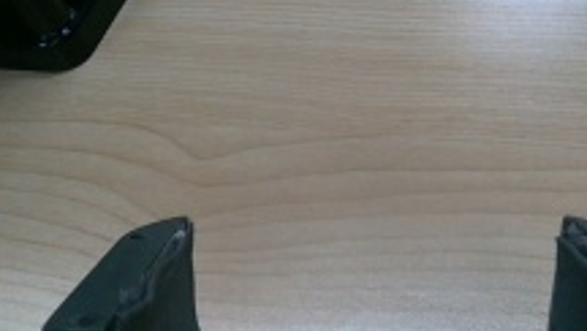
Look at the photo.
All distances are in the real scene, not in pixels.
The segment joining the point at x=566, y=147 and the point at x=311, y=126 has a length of 8.1 centimetres.
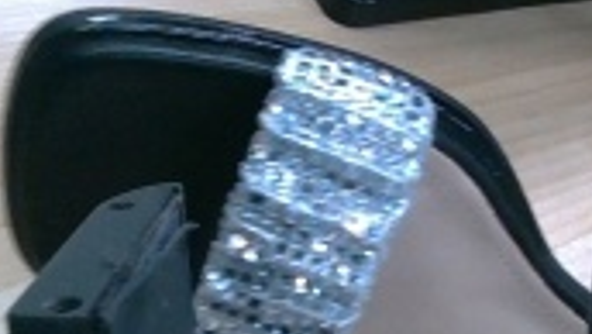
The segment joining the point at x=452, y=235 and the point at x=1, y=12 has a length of 17.6 centimetres.
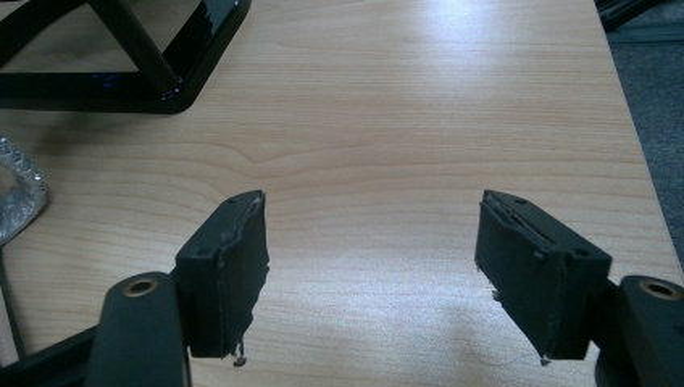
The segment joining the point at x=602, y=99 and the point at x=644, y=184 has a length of 5.4 centimetres.
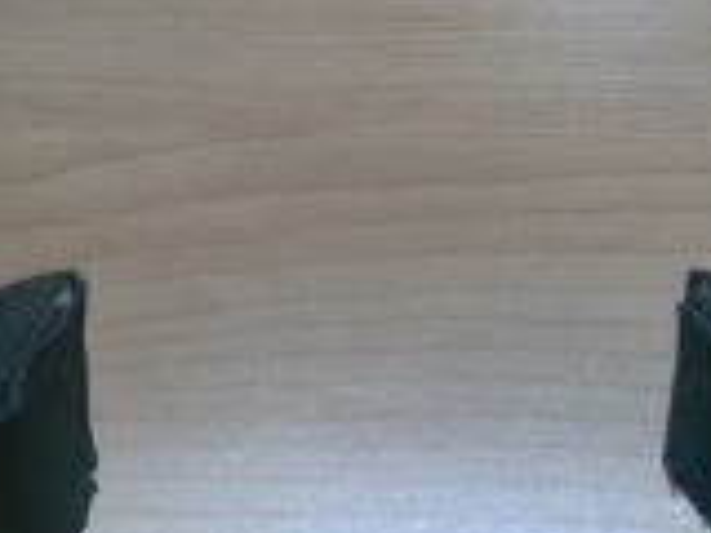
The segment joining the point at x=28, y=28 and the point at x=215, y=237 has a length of 7.9 centimetres.
